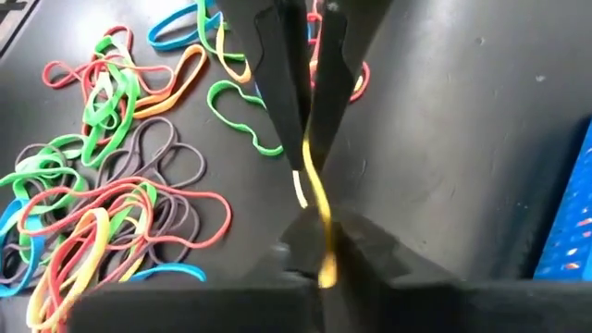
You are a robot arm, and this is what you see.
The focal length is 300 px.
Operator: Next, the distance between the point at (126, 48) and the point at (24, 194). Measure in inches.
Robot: 5.3in
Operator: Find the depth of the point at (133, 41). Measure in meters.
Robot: 0.258m
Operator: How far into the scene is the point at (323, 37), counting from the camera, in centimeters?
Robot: 7.5cm
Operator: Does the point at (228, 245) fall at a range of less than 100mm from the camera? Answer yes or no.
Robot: no
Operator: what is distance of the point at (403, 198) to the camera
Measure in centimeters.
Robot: 18.0cm
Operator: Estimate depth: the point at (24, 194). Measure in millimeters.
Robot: 214mm
